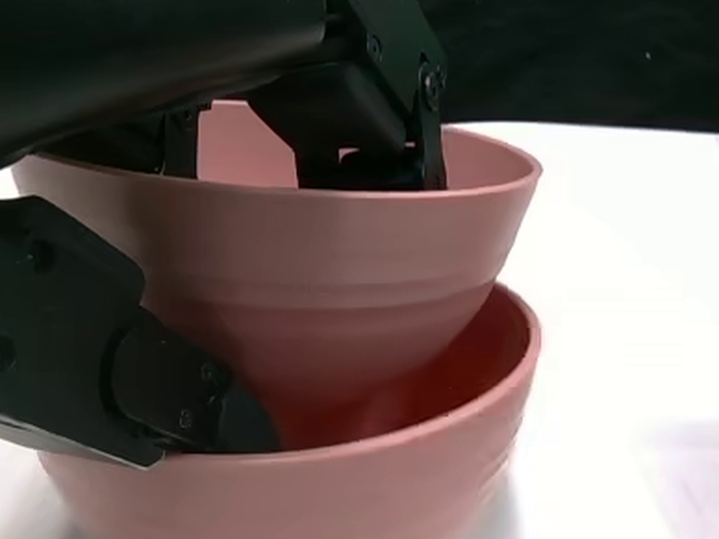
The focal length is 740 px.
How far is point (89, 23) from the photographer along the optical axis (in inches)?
2.53

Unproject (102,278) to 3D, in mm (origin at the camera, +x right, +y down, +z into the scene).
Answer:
(-34, 1, 97)

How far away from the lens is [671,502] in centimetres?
22.1

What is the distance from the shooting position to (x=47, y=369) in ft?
0.289

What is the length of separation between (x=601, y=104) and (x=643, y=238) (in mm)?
454

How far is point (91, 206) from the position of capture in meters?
0.115

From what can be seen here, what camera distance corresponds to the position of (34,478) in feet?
0.687

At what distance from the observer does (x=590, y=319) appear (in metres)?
0.305

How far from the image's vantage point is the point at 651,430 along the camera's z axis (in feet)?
0.817

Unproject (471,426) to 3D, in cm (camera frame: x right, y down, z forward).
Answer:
(2.1, 2.9, 13.9)

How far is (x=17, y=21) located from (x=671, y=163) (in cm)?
47.5

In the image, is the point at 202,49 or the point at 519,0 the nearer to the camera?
the point at 202,49

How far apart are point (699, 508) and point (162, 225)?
18.6 centimetres

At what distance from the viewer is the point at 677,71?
76.8cm

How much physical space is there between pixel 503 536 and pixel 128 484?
11.9cm

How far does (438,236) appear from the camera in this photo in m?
0.122

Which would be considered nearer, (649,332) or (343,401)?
(343,401)

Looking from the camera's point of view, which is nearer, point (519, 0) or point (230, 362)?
point (230, 362)

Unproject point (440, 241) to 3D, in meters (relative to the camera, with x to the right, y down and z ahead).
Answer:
(0.013, -0.005, 0.123)

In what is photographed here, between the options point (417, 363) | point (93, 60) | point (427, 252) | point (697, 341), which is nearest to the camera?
point (93, 60)

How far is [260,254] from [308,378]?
0.098 feet

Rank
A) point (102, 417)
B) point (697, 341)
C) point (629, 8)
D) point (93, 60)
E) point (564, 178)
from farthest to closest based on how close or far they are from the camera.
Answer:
point (629, 8)
point (564, 178)
point (697, 341)
point (102, 417)
point (93, 60)
